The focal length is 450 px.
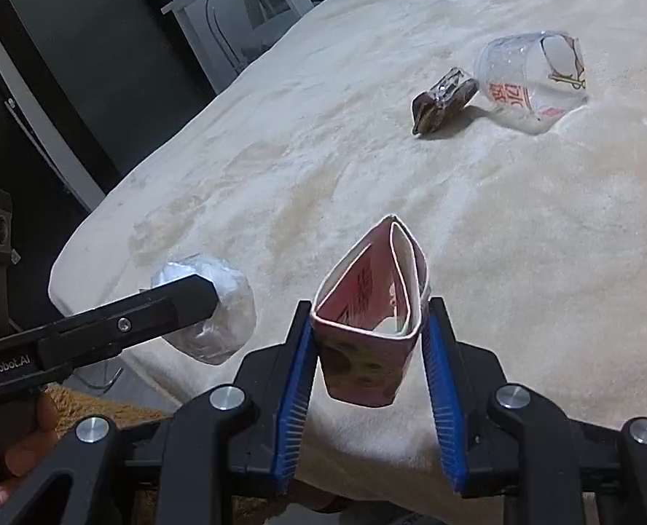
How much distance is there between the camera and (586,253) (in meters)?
0.212

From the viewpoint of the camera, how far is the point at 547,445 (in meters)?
0.066

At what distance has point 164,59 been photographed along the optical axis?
1528 mm

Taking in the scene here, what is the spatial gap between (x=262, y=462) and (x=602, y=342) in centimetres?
18.2

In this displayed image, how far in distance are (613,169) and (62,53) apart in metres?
1.596

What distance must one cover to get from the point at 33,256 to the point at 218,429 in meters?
1.343

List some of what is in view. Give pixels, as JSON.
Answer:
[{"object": "flattened pink carton", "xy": [369, 327]}]

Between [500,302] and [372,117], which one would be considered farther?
[372,117]

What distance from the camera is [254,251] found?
1.197 ft

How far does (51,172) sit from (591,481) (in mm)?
1365

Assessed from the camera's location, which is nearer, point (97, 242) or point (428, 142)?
point (428, 142)

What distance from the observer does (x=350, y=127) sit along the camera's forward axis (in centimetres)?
42.8

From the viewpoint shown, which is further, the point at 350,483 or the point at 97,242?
the point at 97,242

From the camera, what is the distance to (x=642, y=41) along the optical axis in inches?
11.54

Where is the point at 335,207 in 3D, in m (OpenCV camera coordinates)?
(0.009, -0.043, 0.348)

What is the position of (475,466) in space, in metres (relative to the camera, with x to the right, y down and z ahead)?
(0.025, 0.036, 0.069)

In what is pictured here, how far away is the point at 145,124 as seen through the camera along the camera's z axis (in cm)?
151.3

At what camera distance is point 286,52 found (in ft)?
2.628
